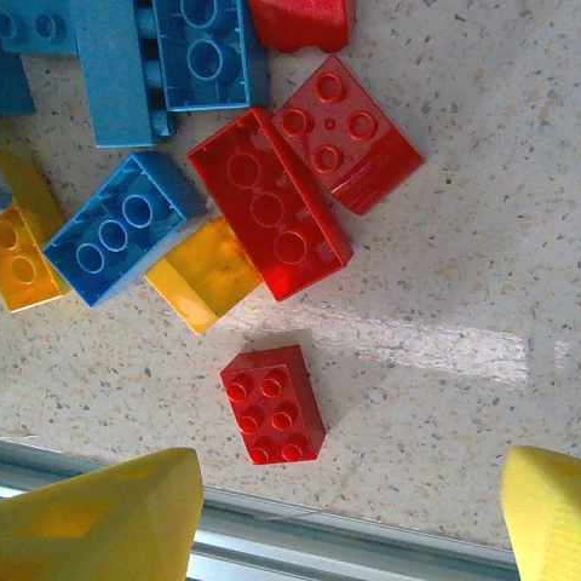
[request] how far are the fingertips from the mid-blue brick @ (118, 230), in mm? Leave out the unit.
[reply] 149
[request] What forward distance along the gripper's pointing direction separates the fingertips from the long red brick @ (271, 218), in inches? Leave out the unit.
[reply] 3.9
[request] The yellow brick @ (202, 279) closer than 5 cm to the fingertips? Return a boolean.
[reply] false
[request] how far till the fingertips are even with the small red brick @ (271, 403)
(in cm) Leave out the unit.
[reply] 9.3
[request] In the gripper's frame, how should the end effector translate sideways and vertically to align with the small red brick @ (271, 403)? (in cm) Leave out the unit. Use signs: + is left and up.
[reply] [3.2, -5.9]
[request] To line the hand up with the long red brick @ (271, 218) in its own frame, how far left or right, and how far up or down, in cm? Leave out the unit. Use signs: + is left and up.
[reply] [2.8, 2.1]
